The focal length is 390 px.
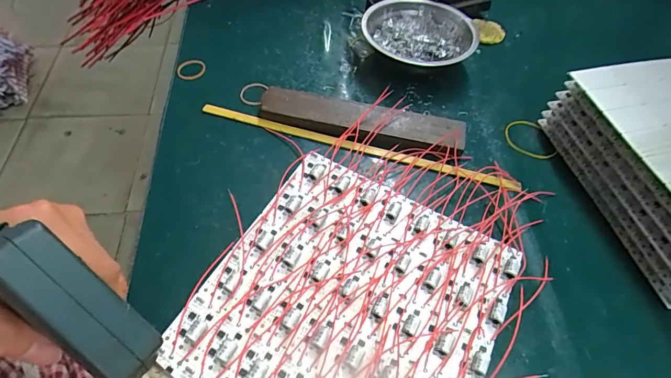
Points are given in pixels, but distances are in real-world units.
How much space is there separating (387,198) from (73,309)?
24.4 centimetres

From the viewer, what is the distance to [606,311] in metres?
0.30

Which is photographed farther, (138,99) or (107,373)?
(138,99)

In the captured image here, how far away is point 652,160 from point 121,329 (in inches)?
14.75

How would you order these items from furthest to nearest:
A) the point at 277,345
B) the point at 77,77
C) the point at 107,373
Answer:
the point at 77,77 → the point at 277,345 → the point at 107,373

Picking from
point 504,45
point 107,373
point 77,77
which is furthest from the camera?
point 77,77

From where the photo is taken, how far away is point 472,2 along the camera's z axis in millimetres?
506

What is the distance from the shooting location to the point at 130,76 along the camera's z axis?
1.51m

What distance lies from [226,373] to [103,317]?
116 millimetres

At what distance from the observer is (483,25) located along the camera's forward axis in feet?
1.67

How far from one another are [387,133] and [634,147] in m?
0.20

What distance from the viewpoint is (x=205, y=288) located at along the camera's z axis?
0.29 m

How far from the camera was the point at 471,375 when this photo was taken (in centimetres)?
26.8

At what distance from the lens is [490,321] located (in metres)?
0.29

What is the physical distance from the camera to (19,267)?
15.7cm

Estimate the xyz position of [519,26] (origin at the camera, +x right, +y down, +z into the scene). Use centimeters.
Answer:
(25.1, -22.2, 53.2)

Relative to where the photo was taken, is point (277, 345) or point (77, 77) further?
point (77, 77)

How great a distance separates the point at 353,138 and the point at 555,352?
0.24 meters

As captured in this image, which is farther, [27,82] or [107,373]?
[27,82]

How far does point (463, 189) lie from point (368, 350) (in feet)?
0.56

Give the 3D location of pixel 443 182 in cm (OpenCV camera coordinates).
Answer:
(9.8, -0.5, 35.4)

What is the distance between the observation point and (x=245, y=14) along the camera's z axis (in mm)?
544

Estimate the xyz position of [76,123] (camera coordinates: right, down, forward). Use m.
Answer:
(-0.900, -0.228, 1.352)
